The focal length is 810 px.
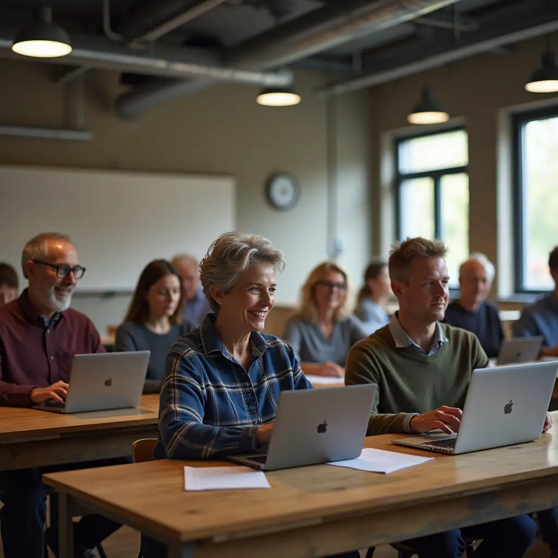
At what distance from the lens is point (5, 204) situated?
7441 mm

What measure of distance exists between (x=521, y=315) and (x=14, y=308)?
10.1ft

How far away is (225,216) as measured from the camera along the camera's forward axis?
28.2 ft

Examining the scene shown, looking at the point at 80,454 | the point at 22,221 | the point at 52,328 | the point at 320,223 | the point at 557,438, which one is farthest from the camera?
the point at 320,223

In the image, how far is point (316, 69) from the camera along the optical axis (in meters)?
9.20

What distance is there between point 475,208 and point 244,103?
2.73 m

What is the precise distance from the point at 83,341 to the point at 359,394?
6.46 feet

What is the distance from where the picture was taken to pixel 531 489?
206 centimetres

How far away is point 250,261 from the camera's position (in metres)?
2.37

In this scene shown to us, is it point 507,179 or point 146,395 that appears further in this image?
point 507,179

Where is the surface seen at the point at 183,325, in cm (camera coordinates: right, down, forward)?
(-48, 24, 413)

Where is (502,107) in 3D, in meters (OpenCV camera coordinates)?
(2.16, -1.66, 7.85)

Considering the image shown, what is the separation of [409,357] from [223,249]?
0.86 metres

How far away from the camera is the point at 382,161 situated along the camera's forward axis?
950cm

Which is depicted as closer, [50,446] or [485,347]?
[50,446]

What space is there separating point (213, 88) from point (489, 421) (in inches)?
276

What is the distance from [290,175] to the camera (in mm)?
9086

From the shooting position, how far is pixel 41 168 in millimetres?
7613

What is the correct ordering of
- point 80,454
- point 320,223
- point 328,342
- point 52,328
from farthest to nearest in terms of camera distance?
point 320,223, point 328,342, point 52,328, point 80,454

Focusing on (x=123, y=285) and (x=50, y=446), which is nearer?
(x=50, y=446)

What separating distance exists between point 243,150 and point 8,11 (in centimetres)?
280

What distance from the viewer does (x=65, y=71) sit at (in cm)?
758

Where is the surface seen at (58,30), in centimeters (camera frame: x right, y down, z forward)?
(-129, -145, 475)
